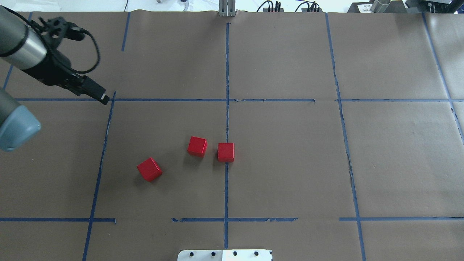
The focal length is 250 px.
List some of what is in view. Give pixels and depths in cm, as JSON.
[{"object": "aluminium profile post", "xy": [227, 8], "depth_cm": 99.2}, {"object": "metal cup", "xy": [378, 6], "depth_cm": 107.1}]
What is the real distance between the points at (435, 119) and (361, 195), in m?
0.40
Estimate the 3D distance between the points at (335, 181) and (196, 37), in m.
0.72
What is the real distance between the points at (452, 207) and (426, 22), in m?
0.73
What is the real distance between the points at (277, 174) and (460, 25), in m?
0.98
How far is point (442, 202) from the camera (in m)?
0.79
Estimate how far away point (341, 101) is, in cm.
89.8
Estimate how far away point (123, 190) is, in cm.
78.6
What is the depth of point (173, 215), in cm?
76.2
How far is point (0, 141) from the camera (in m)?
0.42
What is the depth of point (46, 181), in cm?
79.0
